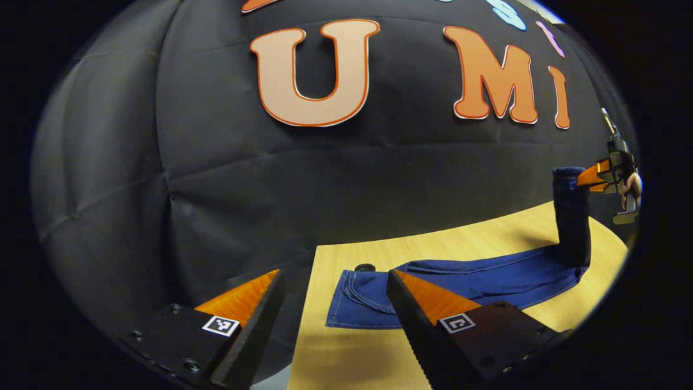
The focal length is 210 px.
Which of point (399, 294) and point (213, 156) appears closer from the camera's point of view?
point (399, 294)

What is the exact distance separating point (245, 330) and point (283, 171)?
1.664ft

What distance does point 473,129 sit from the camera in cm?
46.1

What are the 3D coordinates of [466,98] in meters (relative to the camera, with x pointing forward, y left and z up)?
(0.413, -0.319, 0.277)

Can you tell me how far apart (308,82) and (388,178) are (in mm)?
350

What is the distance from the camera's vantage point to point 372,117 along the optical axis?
0.46 meters

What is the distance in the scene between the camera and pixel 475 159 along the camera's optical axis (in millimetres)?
510

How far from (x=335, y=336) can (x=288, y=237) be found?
0.39 m

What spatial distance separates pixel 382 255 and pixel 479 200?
0.39m

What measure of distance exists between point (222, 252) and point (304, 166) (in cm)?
41.0

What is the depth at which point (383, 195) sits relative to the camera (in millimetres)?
575

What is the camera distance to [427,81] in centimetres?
40.2

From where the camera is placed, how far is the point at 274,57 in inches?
15.02

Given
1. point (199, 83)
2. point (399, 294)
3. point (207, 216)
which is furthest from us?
point (207, 216)

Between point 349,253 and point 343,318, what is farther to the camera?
point 349,253

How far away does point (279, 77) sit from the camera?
1.354 ft

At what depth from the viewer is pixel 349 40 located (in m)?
0.34

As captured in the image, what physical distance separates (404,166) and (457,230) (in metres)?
0.35

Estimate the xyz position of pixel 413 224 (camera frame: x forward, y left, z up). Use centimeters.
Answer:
(63.5, -21.9, -11.0)

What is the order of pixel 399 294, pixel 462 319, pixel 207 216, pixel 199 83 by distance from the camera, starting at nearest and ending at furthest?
pixel 462 319 < pixel 399 294 < pixel 199 83 < pixel 207 216

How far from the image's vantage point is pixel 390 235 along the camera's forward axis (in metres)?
0.66

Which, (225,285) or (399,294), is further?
(225,285)

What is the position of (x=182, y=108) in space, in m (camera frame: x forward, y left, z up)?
(0.364, 0.433, 0.256)
